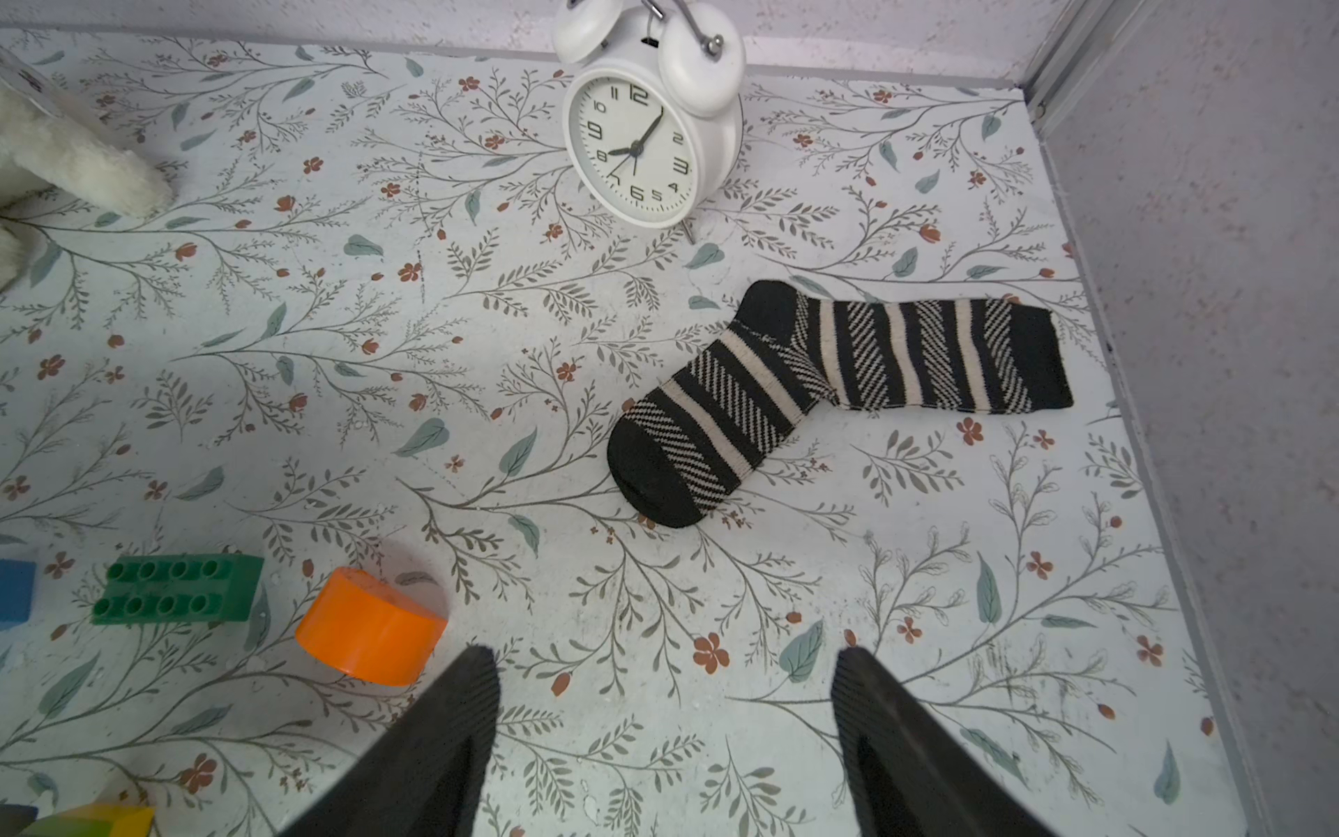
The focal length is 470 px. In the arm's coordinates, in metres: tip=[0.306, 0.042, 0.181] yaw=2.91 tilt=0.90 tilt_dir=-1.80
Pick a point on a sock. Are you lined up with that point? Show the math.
Sock: pixel (969, 356)
Spot straight below the gripper: (667, 658)
Offset right in the picture ~ 0.202 m
Offset up in the picture ~ 0.172 m
Picture right, in the arm's axes = (cos(yaw), sin(yaw)) = (cos(2.91), sin(2.91)) = (-0.973, 0.230)
Picture up, in the arm's axes = (-sin(yaw), cos(yaw)) = (-0.230, -0.973)
Move = offset right * picture right + offset up * picture up = 0.202 * (-0.973, 0.230) + 0.172 * (-0.230, -0.973) = (-0.236, -0.121) m
New position = tip + move = (0.306, 0.042) + (-0.236, -0.121) = (0.070, -0.079) m
Length of the move = sqrt((-0.236)**2 + (-0.121)**2) = 0.265 m
Lined up (within 0.02 m)? 0.265 >= 0.02, so no
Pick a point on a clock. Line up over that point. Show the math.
Clock: pixel (653, 111)
Spot straight below the gripper: (667, 658)
Offset right in the picture ~ -0.011 m
Offset up in the picture ~ 0.276 m
Picture right, in the arm's axes = (cos(yaw), sin(yaw)) = (cos(2.91), sin(2.91)) = (-0.973, 0.230)
Picture up, in the arm's axes = (-sin(yaw), cos(yaw)) = (-0.230, -0.973)
Move = offset right * picture right + offset up * picture up = -0.011 * (-0.973, 0.230) + 0.276 * (-0.230, -0.973) = (-0.053, -0.271) m
New position = tip + move = (0.306, 0.042) + (-0.053, -0.271) = (0.253, -0.229) m
Length of the move = sqrt((-0.053)**2 + (-0.271)**2) = 0.276 m
Lined up before moving (within 0.02 m)? 0.276 >= 0.02, so no
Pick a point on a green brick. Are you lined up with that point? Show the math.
Green brick: pixel (160, 588)
Spot straight below the gripper: (667, 658)
Offset right in the picture ~ -0.267 m
Offset up in the picture ~ 0.029 m
Picture right, in the arm's axes = (cos(yaw), sin(yaw)) = (cos(2.91), sin(2.91)) = (-0.973, 0.230)
Picture up, in the arm's axes = (-sin(yaw), cos(yaw)) = (-0.230, -0.973)
Move = offset right * picture right + offset up * picture up = -0.267 * (-0.973, 0.230) + 0.029 * (-0.230, -0.973) = (0.253, -0.090) m
New position = tip + move = (0.306, 0.042) + (0.253, -0.090) = (0.559, -0.048) m
Length of the move = sqrt(0.253**2 + (-0.090)**2) = 0.269 m
Lined up (within 0.02 m)? 0.269 >= 0.02, so no
